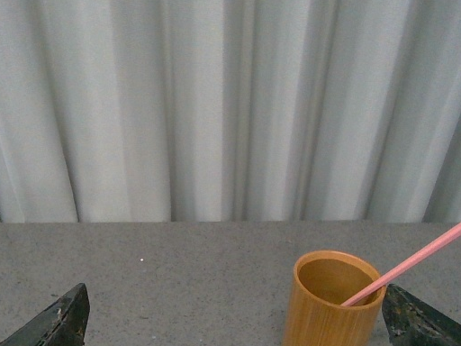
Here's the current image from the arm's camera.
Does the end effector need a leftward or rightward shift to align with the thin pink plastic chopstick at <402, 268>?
right
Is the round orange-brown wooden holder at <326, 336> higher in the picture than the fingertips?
no
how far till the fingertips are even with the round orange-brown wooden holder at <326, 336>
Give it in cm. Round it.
15cm
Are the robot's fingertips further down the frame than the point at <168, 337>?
no
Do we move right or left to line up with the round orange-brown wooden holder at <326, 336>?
right
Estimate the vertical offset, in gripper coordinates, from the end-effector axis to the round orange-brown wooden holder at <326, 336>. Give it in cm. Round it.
19cm down
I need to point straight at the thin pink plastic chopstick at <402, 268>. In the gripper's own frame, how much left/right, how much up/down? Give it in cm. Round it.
17cm right; 13cm down
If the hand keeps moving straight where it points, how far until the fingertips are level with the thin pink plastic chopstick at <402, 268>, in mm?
167mm
